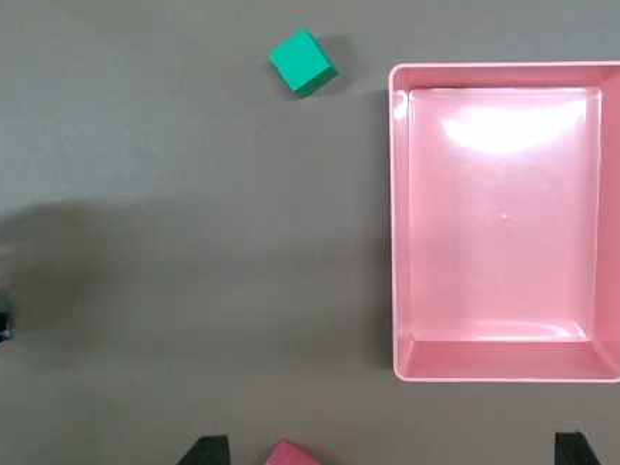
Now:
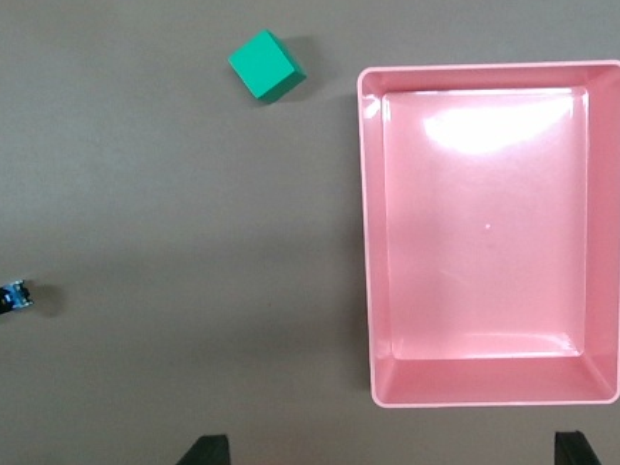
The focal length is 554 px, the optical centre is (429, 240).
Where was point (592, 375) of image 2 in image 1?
[600, 358]
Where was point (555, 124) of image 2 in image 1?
[569, 122]
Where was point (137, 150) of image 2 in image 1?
[179, 138]
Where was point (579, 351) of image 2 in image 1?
[588, 337]
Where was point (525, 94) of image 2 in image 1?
[542, 93]
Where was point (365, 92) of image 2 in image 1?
[396, 87]
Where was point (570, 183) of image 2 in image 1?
[583, 177]
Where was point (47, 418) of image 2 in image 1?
[86, 388]
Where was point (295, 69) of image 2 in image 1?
[330, 65]
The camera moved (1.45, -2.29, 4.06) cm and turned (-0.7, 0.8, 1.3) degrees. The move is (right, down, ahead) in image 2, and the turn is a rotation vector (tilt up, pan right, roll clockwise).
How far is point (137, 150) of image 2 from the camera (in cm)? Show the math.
Same point in image 1: (179, 138)
Lens distortion: small
With the camera's turn undone = (179, 138) rotated by (0.7, -0.8, -1.3) degrees = (167, 136)
Disparity in x = 167 - 137 = 30 px
Pixels from centre = 167 - 429 = -262 px
Depth = (focal length × move right - pixels from centre × move ahead) / disparity = (554 × 1.45 - (-262) × 4.06) / 30 = (803.3 - (-1063.72)) / 30 = 1867.02 / 30 = 62.2 cm
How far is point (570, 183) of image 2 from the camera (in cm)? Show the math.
Same point in image 1: (583, 177)
Lens distortion: small
With the camera's turn undone = (583, 177) rotated by (0.7, -0.8, -1.3) degrees = (573, 167)
Disparity in y = 167 - 183 = -16 px
Pixels from centre = 167 - 240 = -73 px
Depth = (focal length × move down - pixels from centre × move ahead) / disparity = (554 × (-2.29) - (-73) × 4.06) / (-16) = (-1268.66 - (-296.38)) / (-16) = -972.28 / (-16) = 60.8 cm
